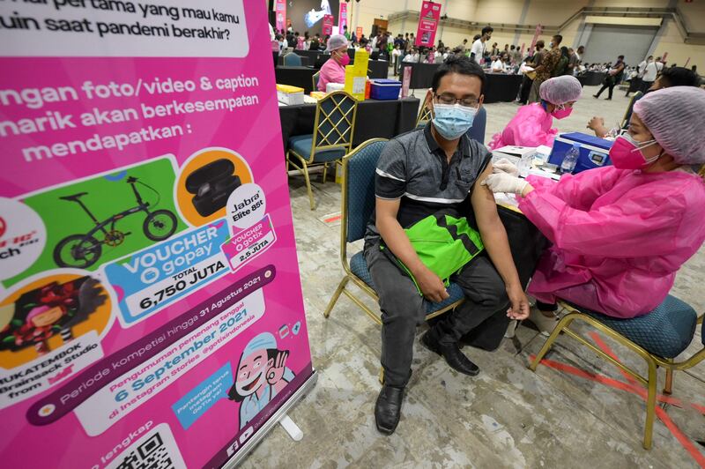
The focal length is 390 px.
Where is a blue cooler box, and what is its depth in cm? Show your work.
Pixel: (587, 151)
Opposite edges: (553, 148), (608, 152)
Size in pixels = √((608 - 553)² + (152 - 148)²) = 55 px
Real size ≈ 23.0 cm
Distance from the camera = focal length × real size / size in pixels = 390 × 23.0 / 55 = 163.1 cm
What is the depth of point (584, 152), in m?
1.621
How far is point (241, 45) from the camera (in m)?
0.793
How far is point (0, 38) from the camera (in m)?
0.566
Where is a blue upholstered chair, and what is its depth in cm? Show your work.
Pixel: (357, 228)
Opposite edges: (348, 154), (380, 323)
Size in pixels = √((380 - 348)² + (323 - 154)²) = 172 px
Real size ≈ 60.9 cm
Distance from the camera = focal length × real size / size in pixels = 390 × 60.9 / 172 = 138.1 cm
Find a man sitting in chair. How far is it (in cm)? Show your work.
Pixel: (439, 212)
Opposite edges: (391, 431), (455, 55)
Size in pixels = √((455 - 391)² + (431 - 55)²) = 381 px
Real size ≈ 127.0 cm
Distance from the camera = focal length × real size / size in pixels = 390 × 127.0 / 381 = 130.0 cm
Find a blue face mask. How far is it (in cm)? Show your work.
Pixel: (453, 120)
Opposite edges: (433, 121), (474, 117)
Size in pixels = √((474 - 433)² + (121 - 117)²) = 41 px
Real size ≈ 13.4 cm
Distance from the camera = focal length × real size / size in pixels = 390 × 13.4 / 41 = 127.5 cm
